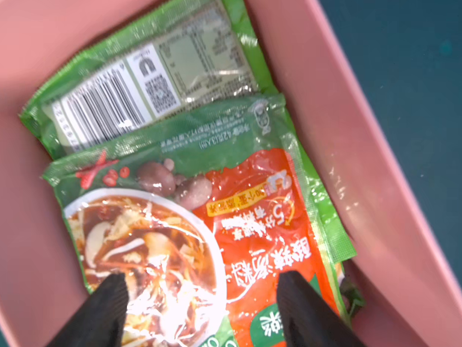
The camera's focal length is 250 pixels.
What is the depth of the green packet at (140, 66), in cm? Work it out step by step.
True size ~ 13.1 cm
Opposite edges: (24, 107), (252, 28)
Size in pixels = sqrt((252 - 24)**2 + (107 - 28)**2) = 241 px
Depth = focal length * true size / size in pixels = 250 * 13.1 / 241 = 13.6 cm
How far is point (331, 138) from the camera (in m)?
0.118
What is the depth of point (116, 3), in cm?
12.3
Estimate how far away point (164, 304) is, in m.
0.128
